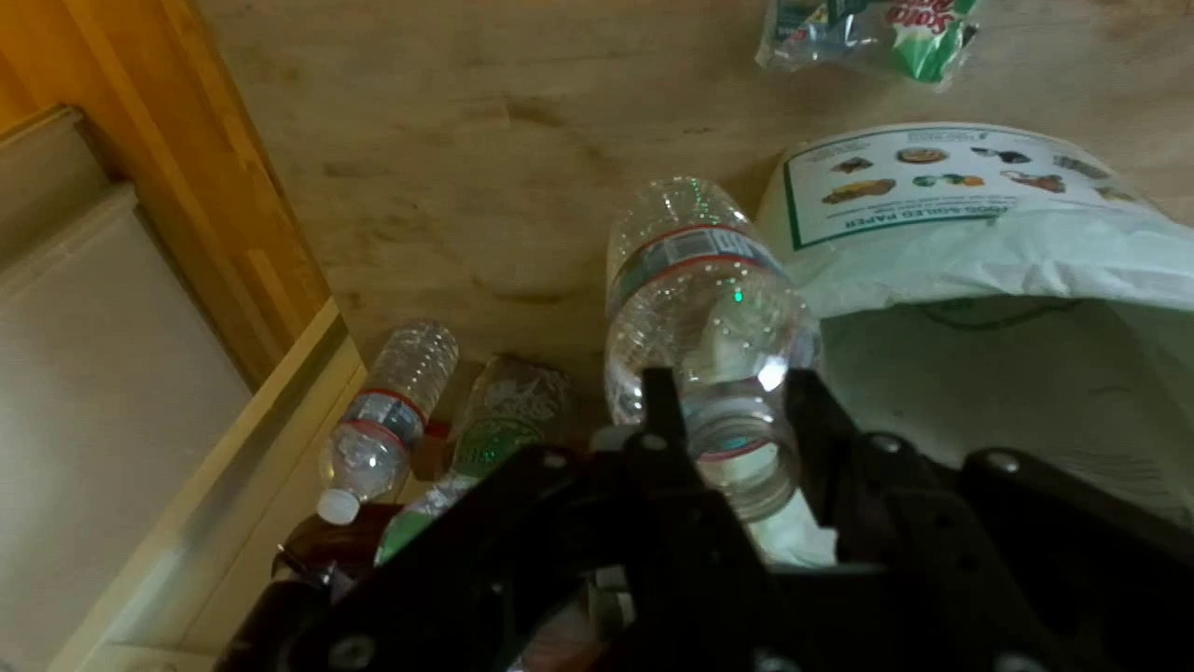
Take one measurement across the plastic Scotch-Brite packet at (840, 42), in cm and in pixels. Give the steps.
Actual size ≈ 12.1 cm
Opposite edges: (760, 42), (969, 42)
Apparent size = 969 - 760 = 209 px
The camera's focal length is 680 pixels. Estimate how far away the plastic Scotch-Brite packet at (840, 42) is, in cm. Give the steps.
Depth = focal length * actual size / apparent size = 680 * 12.1 / 209 = 39.4 cm
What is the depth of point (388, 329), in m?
0.637
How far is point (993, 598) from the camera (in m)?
0.080
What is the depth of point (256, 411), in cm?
96.3
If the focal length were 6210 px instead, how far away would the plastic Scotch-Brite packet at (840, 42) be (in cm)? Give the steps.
Depth = focal length * actual size / apparent size = 6210 * 12.1 / 209 = 359.5 cm
